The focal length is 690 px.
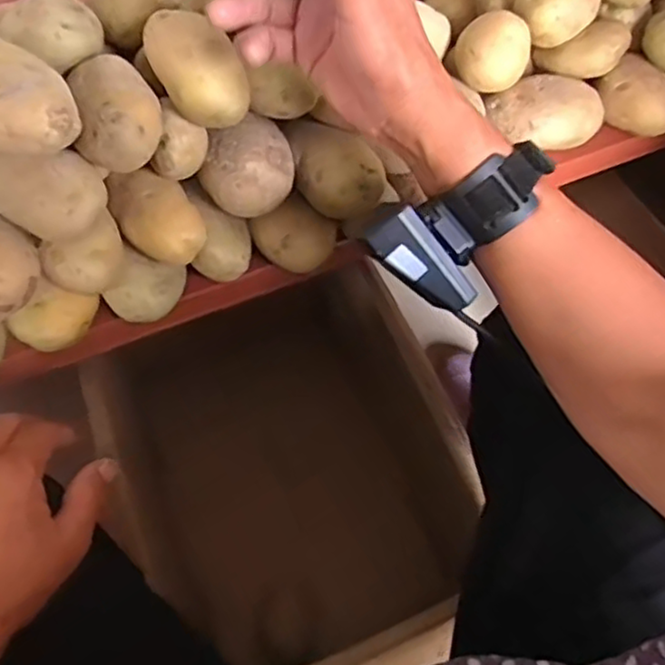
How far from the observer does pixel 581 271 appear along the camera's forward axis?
13.78 inches

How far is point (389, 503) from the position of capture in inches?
31.61

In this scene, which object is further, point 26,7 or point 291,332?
point 291,332

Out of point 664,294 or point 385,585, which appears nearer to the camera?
point 664,294

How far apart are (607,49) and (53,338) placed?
46.3 cm

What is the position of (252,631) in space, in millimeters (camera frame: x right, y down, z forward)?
(-86, 320, 780)

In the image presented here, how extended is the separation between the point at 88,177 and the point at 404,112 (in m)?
0.195

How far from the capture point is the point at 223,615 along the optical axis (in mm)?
786

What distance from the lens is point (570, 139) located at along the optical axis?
532mm

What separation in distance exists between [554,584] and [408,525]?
36.0 cm

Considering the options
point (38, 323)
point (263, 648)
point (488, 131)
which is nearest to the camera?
point (488, 131)

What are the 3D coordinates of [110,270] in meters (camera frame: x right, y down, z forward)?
(-0.139, -0.040, 0.431)

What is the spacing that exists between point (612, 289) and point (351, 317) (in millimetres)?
490

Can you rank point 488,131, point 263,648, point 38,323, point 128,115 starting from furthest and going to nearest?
point 263,648 > point 38,323 > point 128,115 > point 488,131

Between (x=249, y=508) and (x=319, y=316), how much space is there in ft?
0.777

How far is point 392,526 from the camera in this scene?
0.798 metres

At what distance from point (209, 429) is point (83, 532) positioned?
17.47 inches

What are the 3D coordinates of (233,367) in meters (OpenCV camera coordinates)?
(-0.119, 0.040, 0.842)

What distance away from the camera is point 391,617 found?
77.7 cm

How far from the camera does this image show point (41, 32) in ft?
1.308

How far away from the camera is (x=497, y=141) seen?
34.3cm

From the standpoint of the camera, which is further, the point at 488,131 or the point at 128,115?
the point at 128,115

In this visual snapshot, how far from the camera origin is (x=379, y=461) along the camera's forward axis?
31.99 inches
